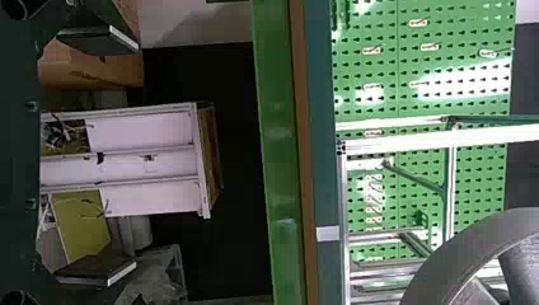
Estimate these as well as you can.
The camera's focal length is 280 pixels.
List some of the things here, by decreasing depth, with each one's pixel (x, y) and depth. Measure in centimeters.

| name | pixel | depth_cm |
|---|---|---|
| green pegboard | [392, 59] | 115.7 |
| cardboard box | [206, 117] | 91.0 |
| white cabinet | [154, 159] | 84.0 |
| cardboard box | [62, 66] | 69.0 |
| aluminum frame | [518, 128] | 36.6 |
| gray wheel | [446, 277] | 25.5 |

